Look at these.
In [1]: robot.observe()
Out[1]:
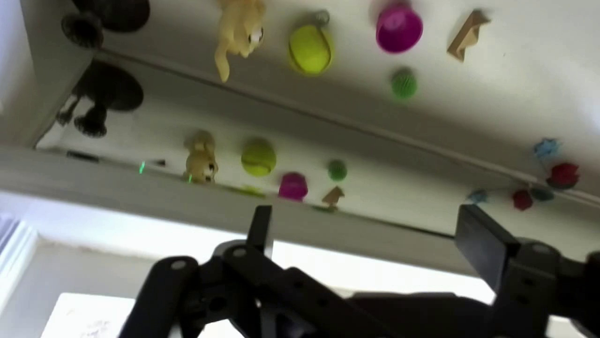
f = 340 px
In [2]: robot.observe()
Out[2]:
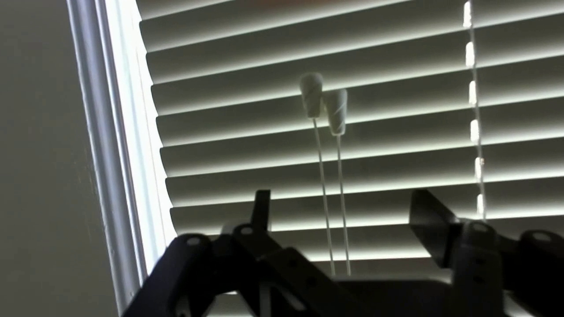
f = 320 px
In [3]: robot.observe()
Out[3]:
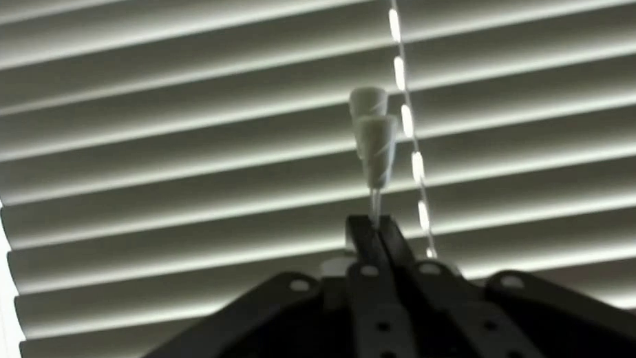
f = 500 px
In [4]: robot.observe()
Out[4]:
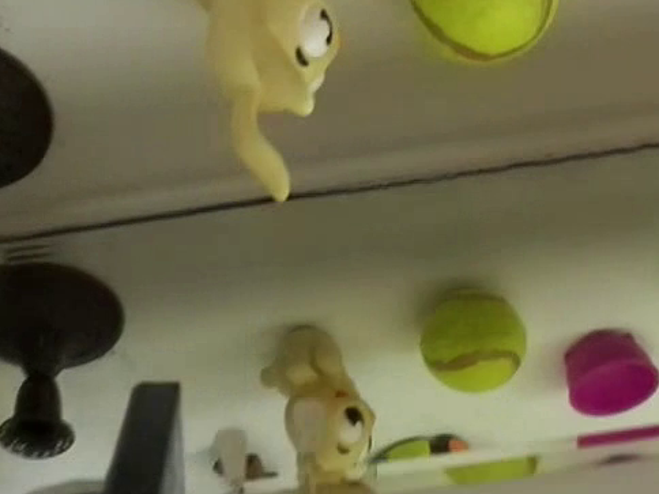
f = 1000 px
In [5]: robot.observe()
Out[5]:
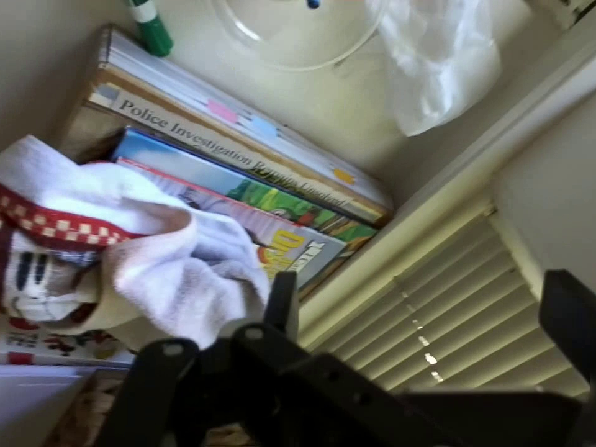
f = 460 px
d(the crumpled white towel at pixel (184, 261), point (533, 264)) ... 29.7 centimeters
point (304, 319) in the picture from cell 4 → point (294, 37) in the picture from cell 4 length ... 27.4 centimeters
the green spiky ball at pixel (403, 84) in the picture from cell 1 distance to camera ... 52.3 centimeters
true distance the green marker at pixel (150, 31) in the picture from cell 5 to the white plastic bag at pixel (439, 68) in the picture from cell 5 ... 21.3 centimeters
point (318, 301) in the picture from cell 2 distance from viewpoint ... 7.6 centimeters
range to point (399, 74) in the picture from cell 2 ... 17.4 centimeters
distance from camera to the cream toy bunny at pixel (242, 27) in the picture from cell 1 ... 36.8 centimeters
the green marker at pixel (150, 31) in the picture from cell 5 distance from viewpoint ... 32.1 centimeters
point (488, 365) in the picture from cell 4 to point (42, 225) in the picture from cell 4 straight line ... 27.1 centimeters
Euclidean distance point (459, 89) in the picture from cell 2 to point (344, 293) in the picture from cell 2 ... 13.8 centimeters
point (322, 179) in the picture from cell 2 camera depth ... 18.9 centimeters
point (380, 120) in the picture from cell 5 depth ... 43.4 centimeters
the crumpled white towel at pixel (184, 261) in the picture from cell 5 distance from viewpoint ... 37.0 centimeters
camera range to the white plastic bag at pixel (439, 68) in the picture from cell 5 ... 35.0 centimeters
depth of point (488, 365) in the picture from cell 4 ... 59.8 centimeters
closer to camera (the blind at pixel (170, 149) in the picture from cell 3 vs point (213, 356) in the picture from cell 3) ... Point (213, 356) in the picture from cell 3
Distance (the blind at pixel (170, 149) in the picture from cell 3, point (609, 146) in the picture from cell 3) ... 18.2 centimeters
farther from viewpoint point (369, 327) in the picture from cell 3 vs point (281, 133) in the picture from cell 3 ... Point (281, 133) in the picture from cell 3
